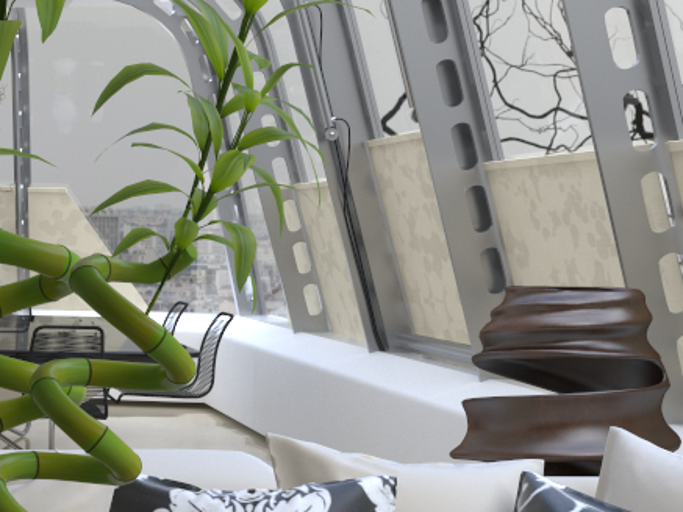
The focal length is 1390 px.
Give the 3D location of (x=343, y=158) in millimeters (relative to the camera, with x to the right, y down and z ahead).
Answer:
(4, -546, 7833)

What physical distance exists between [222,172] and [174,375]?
127 mm

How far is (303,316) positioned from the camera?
9.46m

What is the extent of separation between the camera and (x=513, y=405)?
4.03m

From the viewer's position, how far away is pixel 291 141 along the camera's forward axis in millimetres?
9353

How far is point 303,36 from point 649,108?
3.03 m

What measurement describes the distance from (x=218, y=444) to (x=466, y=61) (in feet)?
11.9

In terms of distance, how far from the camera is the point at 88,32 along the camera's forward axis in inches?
418

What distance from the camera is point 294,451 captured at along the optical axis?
2707 mm

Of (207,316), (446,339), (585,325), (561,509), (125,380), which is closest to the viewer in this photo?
(125,380)

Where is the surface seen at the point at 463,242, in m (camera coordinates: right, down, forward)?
(0.56, -0.06, 6.48)

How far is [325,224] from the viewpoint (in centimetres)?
896

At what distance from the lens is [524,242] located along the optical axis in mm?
6284

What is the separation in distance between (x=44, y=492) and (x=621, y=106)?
3165 millimetres

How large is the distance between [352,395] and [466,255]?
1.33 meters

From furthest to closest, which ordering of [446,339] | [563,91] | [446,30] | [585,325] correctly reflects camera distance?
[446,339]
[446,30]
[563,91]
[585,325]

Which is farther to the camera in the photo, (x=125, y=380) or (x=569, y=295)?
(x=569, y=295)

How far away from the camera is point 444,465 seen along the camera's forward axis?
2839mm

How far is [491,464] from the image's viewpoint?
288 centimetres

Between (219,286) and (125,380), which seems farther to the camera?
(219,286)

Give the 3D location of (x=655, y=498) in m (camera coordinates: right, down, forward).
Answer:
(0.60, 0.47, 2.72)

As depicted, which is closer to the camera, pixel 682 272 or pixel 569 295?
pixel 569 295

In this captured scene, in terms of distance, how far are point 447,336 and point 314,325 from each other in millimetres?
2146
